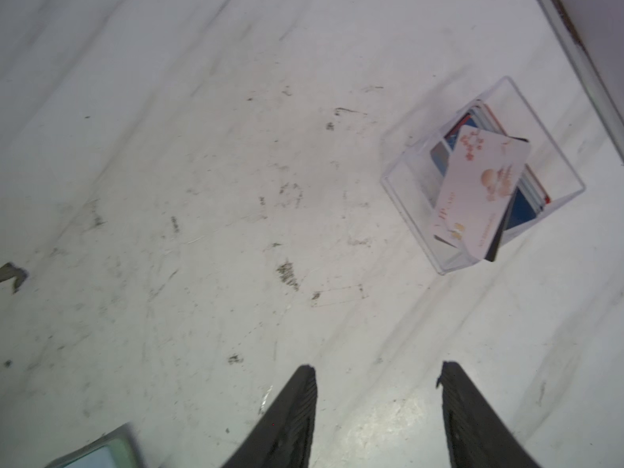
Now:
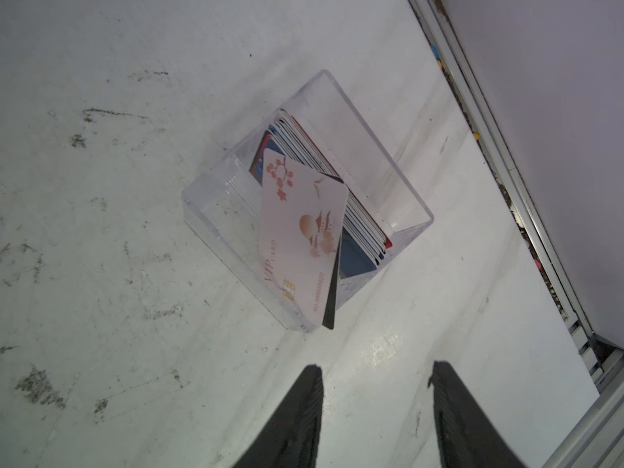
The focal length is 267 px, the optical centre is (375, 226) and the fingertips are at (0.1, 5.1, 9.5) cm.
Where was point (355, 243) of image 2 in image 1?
[522, 195]
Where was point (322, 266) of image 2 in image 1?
[495, 207]
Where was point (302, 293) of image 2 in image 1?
[470, 233]
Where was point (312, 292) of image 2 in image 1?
[481, 230]
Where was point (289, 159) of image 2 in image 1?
[482, 130]
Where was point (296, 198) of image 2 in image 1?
[482, 158]
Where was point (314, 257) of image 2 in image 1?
[489, 202]
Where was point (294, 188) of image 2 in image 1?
[482, 150]
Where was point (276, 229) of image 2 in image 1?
[457, 183]
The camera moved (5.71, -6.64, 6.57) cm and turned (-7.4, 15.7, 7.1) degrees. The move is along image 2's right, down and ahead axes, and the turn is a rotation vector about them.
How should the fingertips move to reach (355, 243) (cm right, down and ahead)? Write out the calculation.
Same point in image 1: (522, 195)
Lens distortion: small
Corrected for the turn = (522, 195) rotated by (7.4, -15.7, -7.1) degrees = (433, 152)
Disparity in y = 152 − 243 = -91 px
Pixels from centre = 152 − 226 = -74 px
Depth = (focal length × move down − pixels from centre × move ahead) ÷ disparity = (267 × (-6.64) − (-74) × 6.57) ÷ (-91) = (-1772.88 − (-486.18)) ÷ (-91) = -1286.7 ÷ (-91) = 14.1 cm
Right of the camera = (x − centre x) × depth ÷ focal length = (355 − 375) × 14.1 ÷ 267 = -1.1 cm
Down from the camera = (y − centre y) × depth ÷ focal length = (243 − 226) × 14.1 ÷ 267 = 0.9 cm
From the fingertips = (right, down, depth) − fingertips = (-1.1, 0.9, 14.1) − (0.1, 5.1, 9.5) = (-1.2, -4.2, 4.6) cm
Between the fingers? no
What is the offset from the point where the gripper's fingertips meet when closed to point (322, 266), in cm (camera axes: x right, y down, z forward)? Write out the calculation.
Same point in image 1: (495, 207)
Lens distortion: small
Corrected for the turn = (495, 207) rotated by (7.4, -15.7, -7.1) degrees = (411, 165)
Disparity in y = 165 − 266 = -101 px
Pixels from centre = 165 − 226 = -61 px
Depth = (focal length × move down − pixels from centre × move ahead) ÷ disparity = (267 × (-6.64) − (-61) × 6.57) ÷ (-101) = (-1772.88 − (-400.77)) ÷ (-101) = -1372.11 ÷ (-101) = 13.6 cm
Right of the camera = (x − centre x) × depth ÷ focal length = (322 − 375) × 13.6 ÷ 267 = -2.7 cm
Down from the camera = (y − centre y) × depth ÷ focal length = (266 − 226) × 13.6 ÷ 267 = 2.0 cm
From the fingertips = (right, down, depth) − fingertips = (-2.7, 2.0, 13.6) − (0.1, 5.1, 9.5) = (-2.8, -3.1, 4.1) cm
Between the fingers? no
